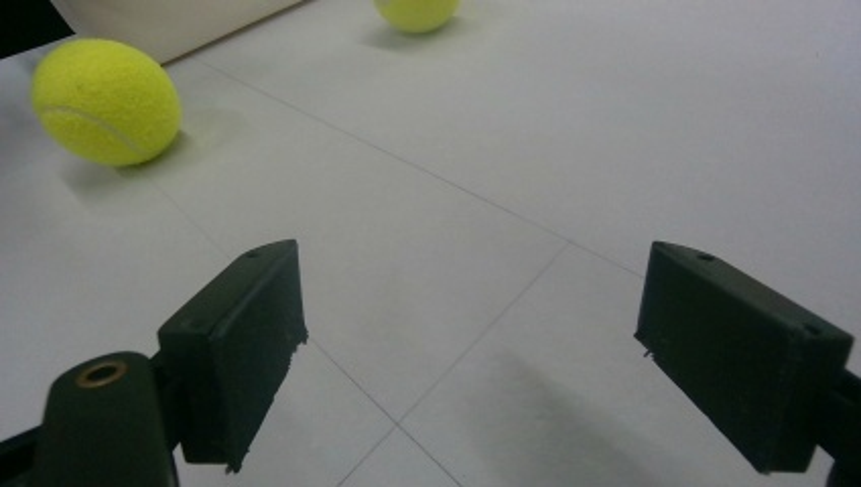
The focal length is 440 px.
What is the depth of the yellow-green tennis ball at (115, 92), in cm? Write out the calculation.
True size ≈ 6.3 cm
Edge pixels: (62, 145), (150, 58)
Size in pixels = √((150 − 62)² + (145 − 58)²) = 124 px
Depth = focal length × true size / size in pixels = 440 × 6.3 / 124 = 22.4 cm
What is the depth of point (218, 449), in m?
0.067
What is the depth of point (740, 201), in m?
0.175
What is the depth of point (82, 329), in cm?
17.7
